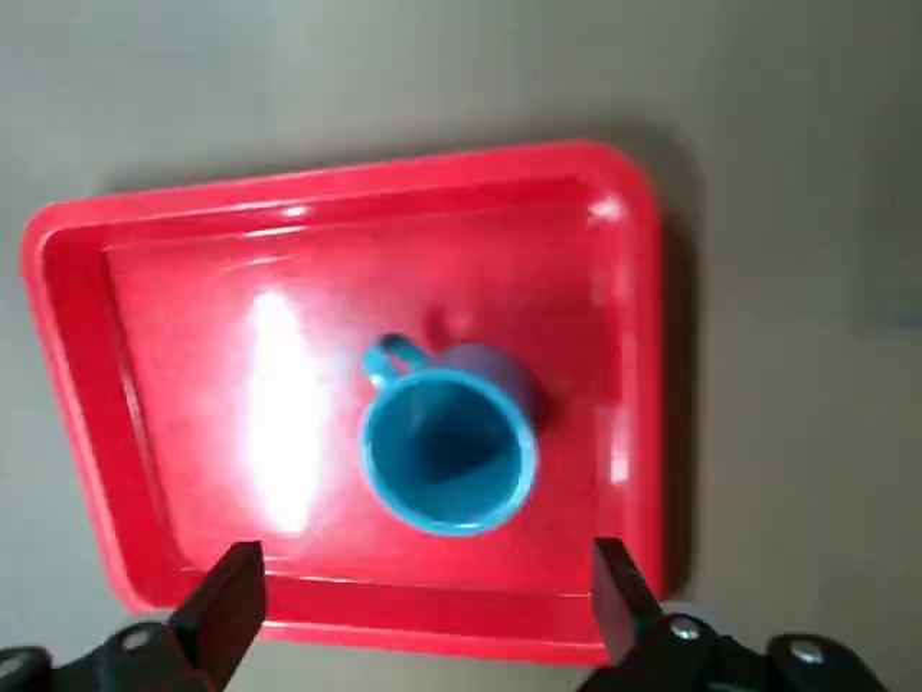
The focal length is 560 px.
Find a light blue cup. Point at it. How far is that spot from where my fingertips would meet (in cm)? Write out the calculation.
Where the fingertips would meet: pixel (432, 544), depth ≈ 15.6 cm
Light blue cup: pixel (448, 451), depth ≈ 29.7 cm
Ahead = object depth − fingertip depth = 29.7 − 15.6 = 14.1 cm
Right of the fingertips ≈ 0.1 cm
Down from the fingertips ≈ 0.0 cm
Distance = √(ahead² + right² + down²) = √(14.1² + 0.1² + 0.0²) = 14.1 cm
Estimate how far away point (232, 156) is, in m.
0.30
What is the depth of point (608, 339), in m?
0.28
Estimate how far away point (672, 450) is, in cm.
28.7
